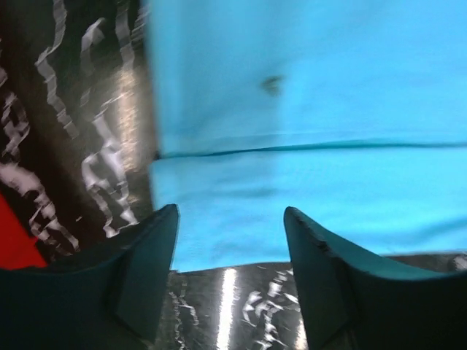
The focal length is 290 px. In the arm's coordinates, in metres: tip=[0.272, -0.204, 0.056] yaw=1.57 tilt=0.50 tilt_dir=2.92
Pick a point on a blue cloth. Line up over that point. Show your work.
Blue cloth: at (396, 200)
Going straight down, the gripper lands at: (223, 179)
Offset right in the image ≈ 0.132 m
Offset up in the image ≈ -0.022 m
Image right, in the arm's axes = (cos(yaw), sin(yaw)) = (cos(1.57), sin(1.57)) = (0.001, 1.000)
Image up, in the arm's axes = (-sin(yaw), cos(yaw)) = (-1.000, 0.001)
Move = offset right × image right + offset up × image up = 0.132 × (0.001, 1.000) + (-0.022) × (-1.000, 0.001) = (0.022, 0.132) m
Target = tip + move = (0.272, -0.204) + (0.022, 0.132) = (0.294, -0.072) m
Length of the move = √(0.022² + 0.132²) = 0.134 m
Lined up before the move (within 0.02 m)? 0.134 ≥ 0.02, so no
